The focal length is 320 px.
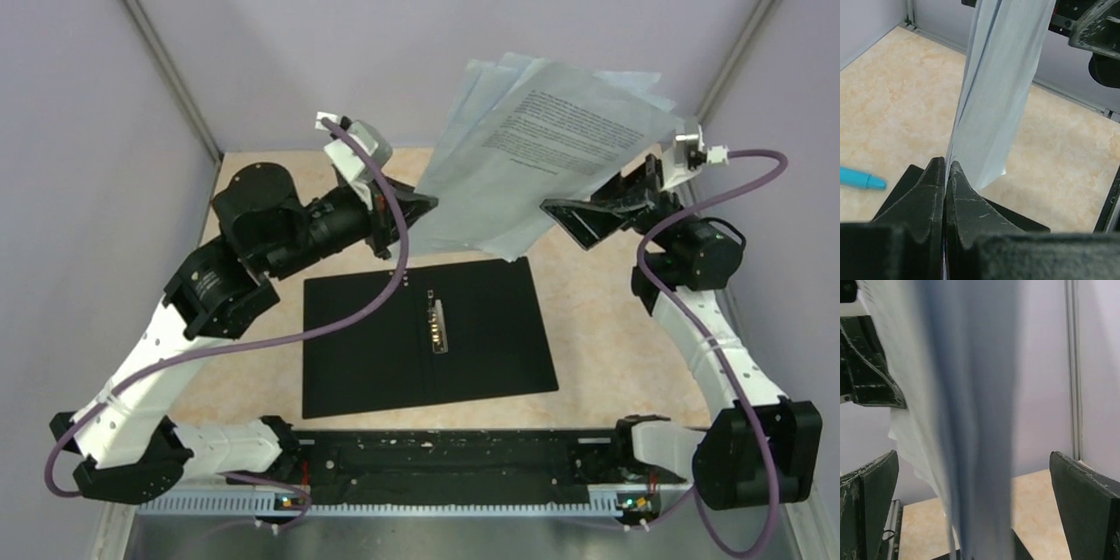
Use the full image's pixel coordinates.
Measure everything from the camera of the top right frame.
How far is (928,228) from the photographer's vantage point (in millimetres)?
74

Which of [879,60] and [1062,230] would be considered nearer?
[1062,230]

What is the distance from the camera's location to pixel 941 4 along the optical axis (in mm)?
909

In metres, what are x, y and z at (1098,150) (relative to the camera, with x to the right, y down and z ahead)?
(0.258, 0.023, 0.741)

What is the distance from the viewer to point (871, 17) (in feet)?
2.79

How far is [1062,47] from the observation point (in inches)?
32.18

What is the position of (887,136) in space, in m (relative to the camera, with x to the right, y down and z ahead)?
(-0.210, -0.008, 0.709)

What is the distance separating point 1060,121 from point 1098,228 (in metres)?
0.26

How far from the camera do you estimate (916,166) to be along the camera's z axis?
2.212ft

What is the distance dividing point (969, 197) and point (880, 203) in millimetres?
565

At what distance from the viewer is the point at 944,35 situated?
981 millimetres

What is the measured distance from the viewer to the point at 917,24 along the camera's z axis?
1.00 m

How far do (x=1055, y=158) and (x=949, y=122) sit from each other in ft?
0.82

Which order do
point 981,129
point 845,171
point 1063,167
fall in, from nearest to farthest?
1. point 981,129
2. point 845,171
3. point 1063,167

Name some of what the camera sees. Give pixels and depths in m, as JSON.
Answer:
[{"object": "sheets", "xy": [999, 75], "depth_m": 0.179}]

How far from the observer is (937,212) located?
8.8cm

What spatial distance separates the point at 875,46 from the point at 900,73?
0.14 m

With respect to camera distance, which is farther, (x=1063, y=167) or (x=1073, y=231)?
(x=1063, y=167)
